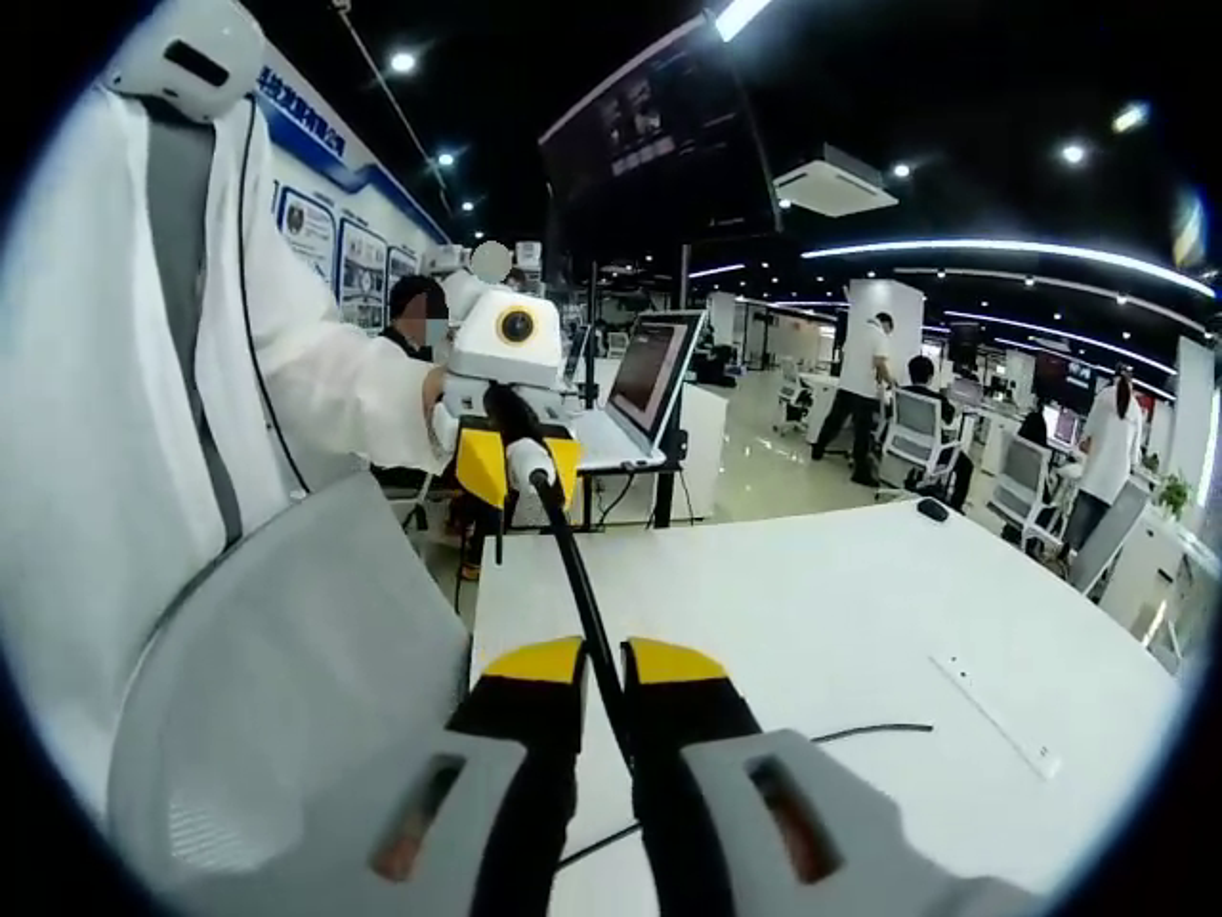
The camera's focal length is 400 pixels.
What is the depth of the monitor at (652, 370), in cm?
73.2
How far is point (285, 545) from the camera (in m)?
0.226
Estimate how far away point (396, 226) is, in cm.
260.8
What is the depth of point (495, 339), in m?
0.251
